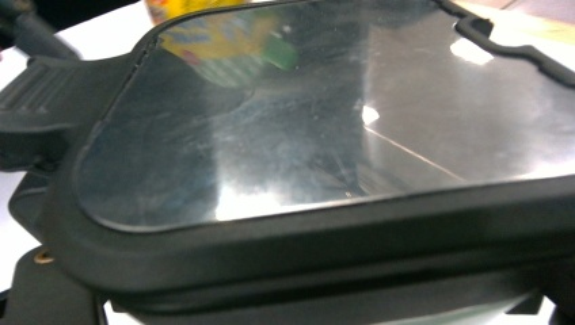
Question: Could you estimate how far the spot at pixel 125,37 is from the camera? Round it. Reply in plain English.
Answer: The spot at pixel 125,37 has a depth from the camera of 40 centimetres.

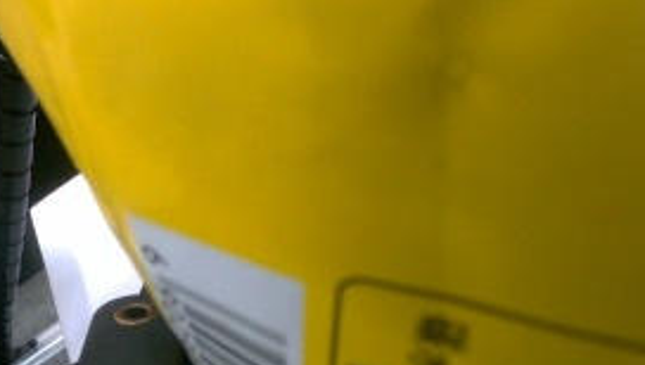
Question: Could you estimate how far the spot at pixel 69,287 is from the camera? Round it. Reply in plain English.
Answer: The spot at pixel 69,287 has a depth from the camera of 31 centimetres.

